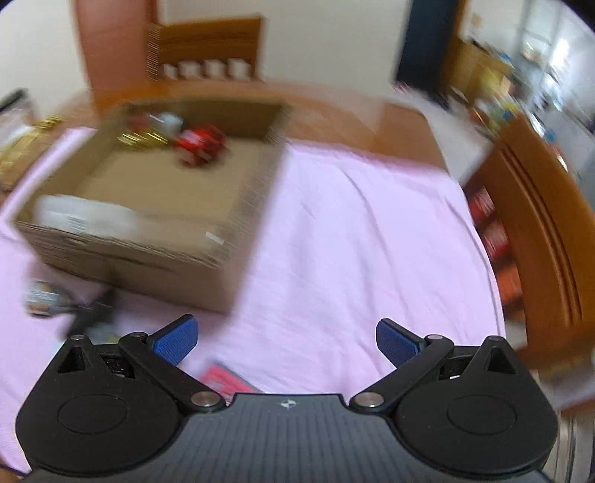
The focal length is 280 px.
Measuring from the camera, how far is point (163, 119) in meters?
0.30

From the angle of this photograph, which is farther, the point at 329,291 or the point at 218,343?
the point at 329,291

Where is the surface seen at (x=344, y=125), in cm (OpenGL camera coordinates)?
(8.8, 20.8, -40.5)

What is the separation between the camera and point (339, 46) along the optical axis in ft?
4.83

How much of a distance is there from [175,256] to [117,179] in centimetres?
21.9

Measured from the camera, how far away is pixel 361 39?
1.39 metres

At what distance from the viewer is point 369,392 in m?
0.06

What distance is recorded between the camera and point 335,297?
228 mm

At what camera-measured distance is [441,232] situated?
0.28 m

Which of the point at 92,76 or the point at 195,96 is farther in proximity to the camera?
the point at 92,76

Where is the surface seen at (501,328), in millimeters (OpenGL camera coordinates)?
(213, -74, -210)

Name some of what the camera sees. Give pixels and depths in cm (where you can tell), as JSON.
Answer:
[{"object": "red card", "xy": [223, 379], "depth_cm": 18.4}, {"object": "box", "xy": [149, 238]}]

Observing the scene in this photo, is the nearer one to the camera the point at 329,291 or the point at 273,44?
the point at 329,291

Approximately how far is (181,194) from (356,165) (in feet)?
0.70

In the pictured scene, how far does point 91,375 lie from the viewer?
0.06m

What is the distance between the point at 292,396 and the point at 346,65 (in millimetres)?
2082

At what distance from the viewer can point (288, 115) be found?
0.895ft

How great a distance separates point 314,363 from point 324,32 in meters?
1.99
